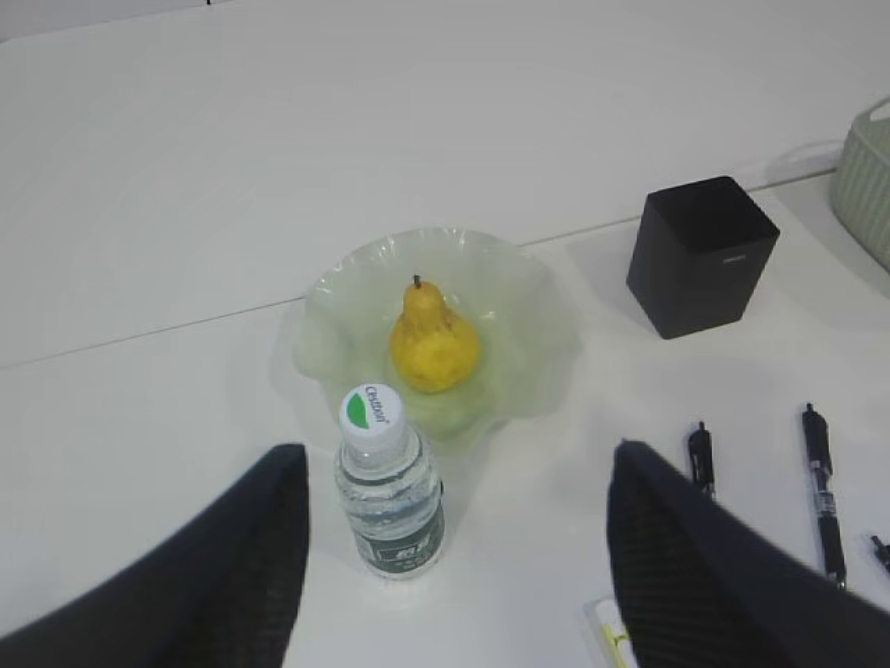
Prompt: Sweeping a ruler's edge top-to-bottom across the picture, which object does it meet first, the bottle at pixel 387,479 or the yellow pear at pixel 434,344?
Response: the yellow pear

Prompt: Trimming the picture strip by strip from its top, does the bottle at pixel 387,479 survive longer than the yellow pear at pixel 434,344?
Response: yes

